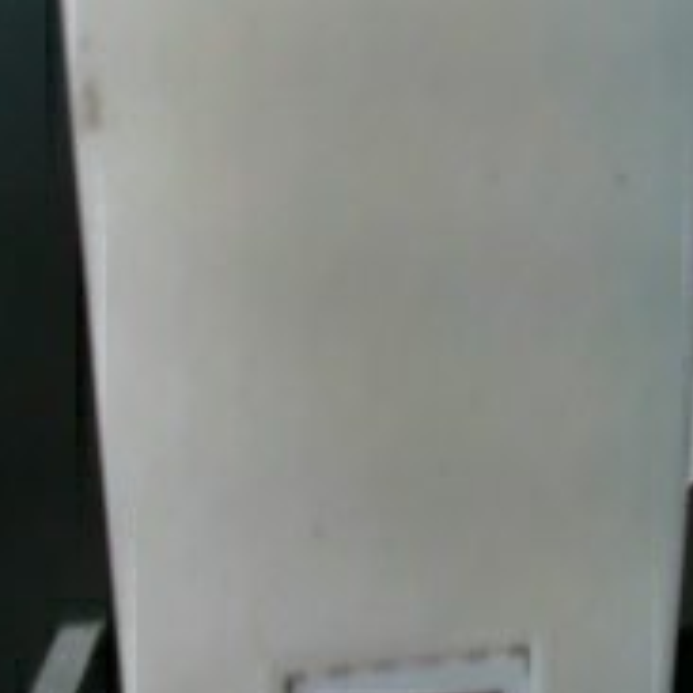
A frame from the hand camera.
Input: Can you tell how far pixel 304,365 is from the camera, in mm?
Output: 63 millimetres
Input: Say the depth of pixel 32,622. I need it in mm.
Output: 285 millimetres
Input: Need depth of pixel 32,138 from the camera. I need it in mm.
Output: 237 millimetres
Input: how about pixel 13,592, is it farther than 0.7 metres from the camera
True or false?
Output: False
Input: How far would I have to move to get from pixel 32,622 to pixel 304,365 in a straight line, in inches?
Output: 10.8 inches
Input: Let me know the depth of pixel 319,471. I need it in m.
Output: 0.065 metres
